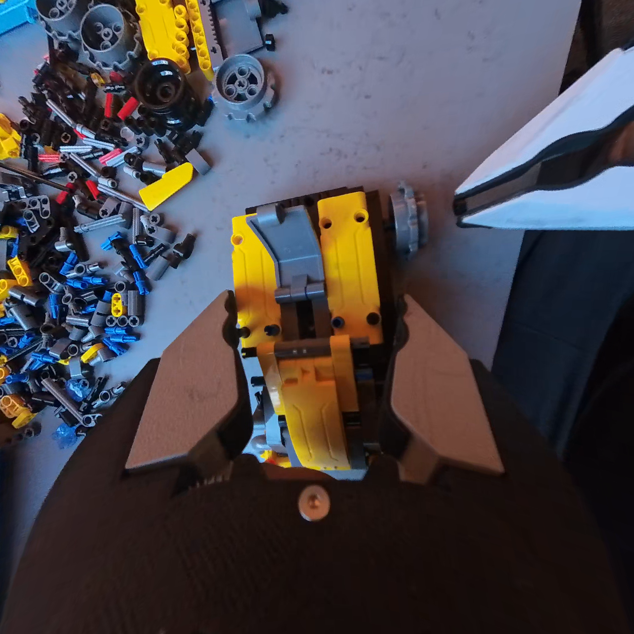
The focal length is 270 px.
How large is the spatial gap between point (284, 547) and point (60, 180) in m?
0.255

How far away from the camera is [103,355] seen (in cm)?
16.9

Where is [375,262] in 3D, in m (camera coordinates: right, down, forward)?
(0.029, -0.026, 0.129)

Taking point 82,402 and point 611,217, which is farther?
point 82,402

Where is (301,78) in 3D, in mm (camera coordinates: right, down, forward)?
(-10, -151, 168)

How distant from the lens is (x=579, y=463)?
0.210m

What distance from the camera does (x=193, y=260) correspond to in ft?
0.567

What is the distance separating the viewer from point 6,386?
0.556 feet

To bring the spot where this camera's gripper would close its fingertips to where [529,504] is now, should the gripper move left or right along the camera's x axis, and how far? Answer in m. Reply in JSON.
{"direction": "right", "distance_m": 0.043}

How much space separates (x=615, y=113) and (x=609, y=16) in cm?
126.9

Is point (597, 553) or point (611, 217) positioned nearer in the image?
point (597, 553)

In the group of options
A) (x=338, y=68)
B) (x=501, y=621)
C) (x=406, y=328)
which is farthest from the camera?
(x=338, y=68)

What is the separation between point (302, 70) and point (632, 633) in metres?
0.417

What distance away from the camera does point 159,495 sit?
5.4 centimetres

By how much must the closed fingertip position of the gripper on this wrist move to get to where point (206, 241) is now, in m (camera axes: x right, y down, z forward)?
(-0.071, -0.034, 0.020)

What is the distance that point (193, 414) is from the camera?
70 mm

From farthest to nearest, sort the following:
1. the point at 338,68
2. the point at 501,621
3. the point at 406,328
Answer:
the point at 338,68 > the point at 406,328 > the point at 501,621

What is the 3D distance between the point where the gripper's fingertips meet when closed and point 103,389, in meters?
0.156

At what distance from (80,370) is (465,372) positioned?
0.216 meters

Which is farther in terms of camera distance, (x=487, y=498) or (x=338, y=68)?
(x=338, y=68)

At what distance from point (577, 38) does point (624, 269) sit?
1069 millimetres

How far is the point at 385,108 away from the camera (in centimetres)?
16.3

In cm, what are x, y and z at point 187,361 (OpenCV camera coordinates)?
(-4.2, 1.4, 8.6)

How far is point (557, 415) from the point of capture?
0.228 m

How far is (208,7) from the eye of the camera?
0.547 feet

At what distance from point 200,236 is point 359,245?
108 millimetres

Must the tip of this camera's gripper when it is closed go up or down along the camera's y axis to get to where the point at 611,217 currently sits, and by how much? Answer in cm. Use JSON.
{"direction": "up", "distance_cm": 2.4}
